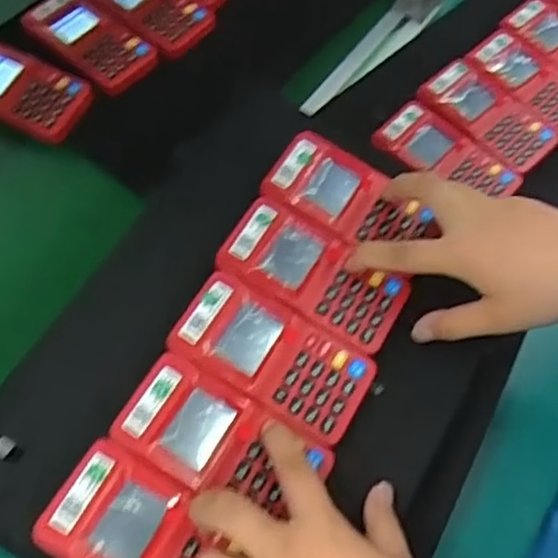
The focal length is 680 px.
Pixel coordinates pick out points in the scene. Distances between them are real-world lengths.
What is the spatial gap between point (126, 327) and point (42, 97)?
21.5 cm

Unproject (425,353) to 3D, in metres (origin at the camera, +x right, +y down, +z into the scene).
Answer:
(0.096, 0.049, 0.442)

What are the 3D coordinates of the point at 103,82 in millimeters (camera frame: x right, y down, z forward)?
(-157, -175, 604)

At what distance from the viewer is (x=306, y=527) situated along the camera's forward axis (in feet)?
1.11

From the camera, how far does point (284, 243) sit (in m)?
0.45

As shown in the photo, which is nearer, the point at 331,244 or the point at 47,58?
the point at 331,244

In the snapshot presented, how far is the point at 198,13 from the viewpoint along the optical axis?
63.8 centimetres

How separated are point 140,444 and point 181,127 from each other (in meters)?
0.29

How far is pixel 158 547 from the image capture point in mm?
376

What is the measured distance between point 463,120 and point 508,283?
0.746 ft

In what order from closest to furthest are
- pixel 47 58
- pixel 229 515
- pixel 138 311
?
pixel 229 515
pixel 138 311
pixel 47 58

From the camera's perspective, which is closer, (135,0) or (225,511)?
(225,511)

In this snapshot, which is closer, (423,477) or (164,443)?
(164,443)

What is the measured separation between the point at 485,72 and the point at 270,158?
0.21 meters

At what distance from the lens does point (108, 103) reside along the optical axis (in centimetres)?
59.0

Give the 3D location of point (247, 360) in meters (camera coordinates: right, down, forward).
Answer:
(-0.019, 0.049, 0.418)

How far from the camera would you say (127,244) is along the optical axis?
1.750 ft

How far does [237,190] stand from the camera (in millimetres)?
596

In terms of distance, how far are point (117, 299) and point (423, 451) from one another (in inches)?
10.39

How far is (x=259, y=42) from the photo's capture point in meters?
0.79

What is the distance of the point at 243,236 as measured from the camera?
448 mm

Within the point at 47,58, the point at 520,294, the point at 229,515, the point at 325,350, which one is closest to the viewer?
the point at 229,515

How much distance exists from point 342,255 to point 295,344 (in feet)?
0.23
